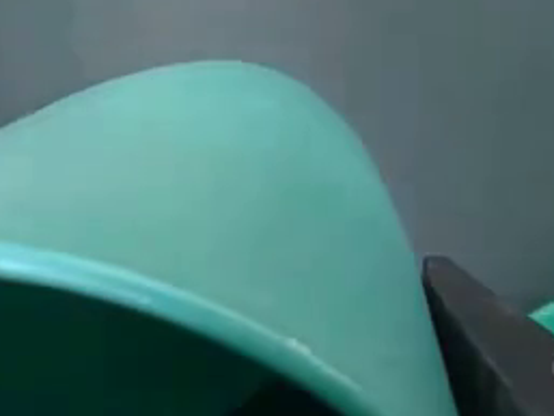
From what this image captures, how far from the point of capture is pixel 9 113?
217 mm

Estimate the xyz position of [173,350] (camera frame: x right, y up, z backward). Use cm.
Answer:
(-1.8, -2.5, -12.6)

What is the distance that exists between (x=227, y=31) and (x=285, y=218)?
16.8 centimetres

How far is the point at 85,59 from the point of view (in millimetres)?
224

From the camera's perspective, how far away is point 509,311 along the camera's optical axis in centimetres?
8.3

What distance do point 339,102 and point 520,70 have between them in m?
0.070

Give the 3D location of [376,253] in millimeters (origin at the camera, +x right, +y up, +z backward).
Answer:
(12, -5, -86)

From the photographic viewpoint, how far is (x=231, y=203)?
0.073m

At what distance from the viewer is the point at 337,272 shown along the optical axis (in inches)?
2.78

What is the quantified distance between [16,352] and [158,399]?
2.5 centimetres

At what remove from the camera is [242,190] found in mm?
77

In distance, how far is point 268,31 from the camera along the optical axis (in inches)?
9.18

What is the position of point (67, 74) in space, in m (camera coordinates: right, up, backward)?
(-0.064, 0.042, -0.222)

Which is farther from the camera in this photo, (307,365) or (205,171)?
(205,171)

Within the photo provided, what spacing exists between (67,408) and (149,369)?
0.014 m

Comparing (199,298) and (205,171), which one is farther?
(205,171)

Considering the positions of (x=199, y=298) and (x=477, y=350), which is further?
(x=477, y=350)

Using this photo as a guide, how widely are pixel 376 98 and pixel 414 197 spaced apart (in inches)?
1.43

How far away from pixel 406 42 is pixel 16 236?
20.7 centimetres

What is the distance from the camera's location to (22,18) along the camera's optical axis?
224mm

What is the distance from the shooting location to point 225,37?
23.1 centimetres
